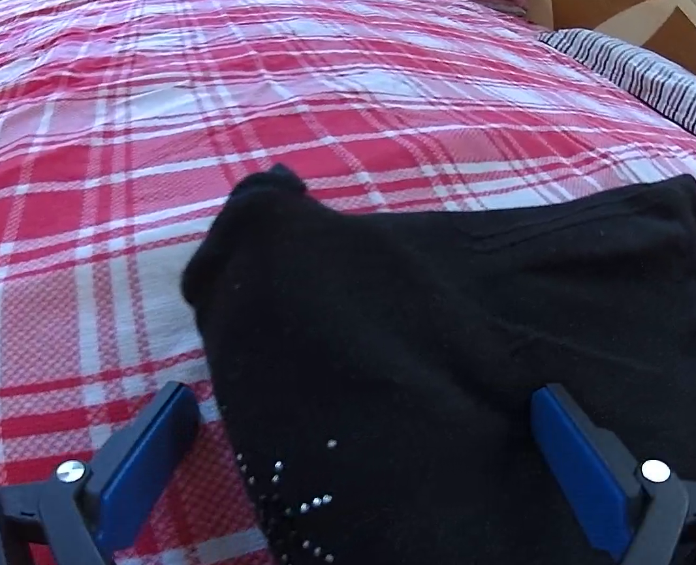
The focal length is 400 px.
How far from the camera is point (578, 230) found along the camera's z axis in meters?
0.146

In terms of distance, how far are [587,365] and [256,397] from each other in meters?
0.104

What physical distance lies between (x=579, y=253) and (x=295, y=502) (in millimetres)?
132

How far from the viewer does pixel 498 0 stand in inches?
39.02

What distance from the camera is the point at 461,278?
12.6cm

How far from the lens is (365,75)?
0.294 metres

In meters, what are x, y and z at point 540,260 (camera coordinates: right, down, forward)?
(0.071, -0.008, 0.136)

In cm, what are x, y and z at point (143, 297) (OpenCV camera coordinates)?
(-7.1, 0.6, 12.6)

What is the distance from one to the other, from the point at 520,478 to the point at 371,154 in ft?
0.551

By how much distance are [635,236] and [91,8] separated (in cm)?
73.2

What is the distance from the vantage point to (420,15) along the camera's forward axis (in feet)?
1.931

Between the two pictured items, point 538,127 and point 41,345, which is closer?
point 41,345

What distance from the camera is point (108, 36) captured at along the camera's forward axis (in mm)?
309

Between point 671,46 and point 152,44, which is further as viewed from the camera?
point 671,46

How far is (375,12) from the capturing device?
52.5cm

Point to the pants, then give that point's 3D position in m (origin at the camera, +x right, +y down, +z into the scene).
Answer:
[472, 348], at (0.035, 0.019, 0.108)

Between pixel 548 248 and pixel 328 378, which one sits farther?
pixel 548 248

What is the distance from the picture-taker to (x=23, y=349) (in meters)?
0.100
